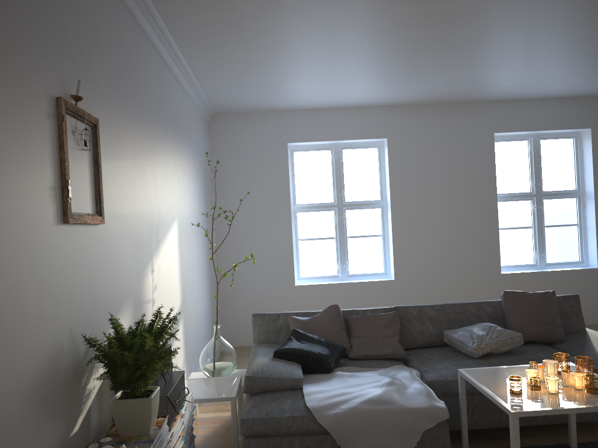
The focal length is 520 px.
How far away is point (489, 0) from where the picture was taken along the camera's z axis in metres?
3.35

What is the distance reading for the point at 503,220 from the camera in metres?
6.55

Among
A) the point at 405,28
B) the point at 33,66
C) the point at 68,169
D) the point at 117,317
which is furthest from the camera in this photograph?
the point at 405,28

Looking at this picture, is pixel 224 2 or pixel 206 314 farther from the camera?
pixel 206 314

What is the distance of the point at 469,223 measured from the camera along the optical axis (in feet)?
20.6

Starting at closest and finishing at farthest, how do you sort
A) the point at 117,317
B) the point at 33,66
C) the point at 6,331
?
the point at 6,331 → the point at 33,66 → the point at 117,317

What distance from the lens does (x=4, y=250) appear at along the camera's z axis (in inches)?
58.9

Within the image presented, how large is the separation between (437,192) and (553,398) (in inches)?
159

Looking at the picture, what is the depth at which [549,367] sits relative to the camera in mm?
2558

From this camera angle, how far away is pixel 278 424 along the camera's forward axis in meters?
2.65

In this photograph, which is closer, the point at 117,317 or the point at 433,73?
the point at 117,317

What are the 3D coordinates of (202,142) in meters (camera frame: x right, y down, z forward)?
(-1.05, -0.98, 5.66)

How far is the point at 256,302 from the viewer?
20.3ft

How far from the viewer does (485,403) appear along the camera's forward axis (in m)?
3.15

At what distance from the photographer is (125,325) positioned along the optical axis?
2.59m

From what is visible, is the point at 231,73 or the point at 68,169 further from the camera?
the point at 231,73

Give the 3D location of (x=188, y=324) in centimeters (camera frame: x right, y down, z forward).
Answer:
(-91, 76, 424)

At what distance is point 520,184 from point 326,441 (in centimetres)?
501

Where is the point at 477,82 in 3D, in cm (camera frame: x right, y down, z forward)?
(186, -155, 537)

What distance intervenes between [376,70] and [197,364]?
10.2 feet

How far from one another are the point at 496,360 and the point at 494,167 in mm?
3491

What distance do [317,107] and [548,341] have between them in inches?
143

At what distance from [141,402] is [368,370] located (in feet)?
5.58
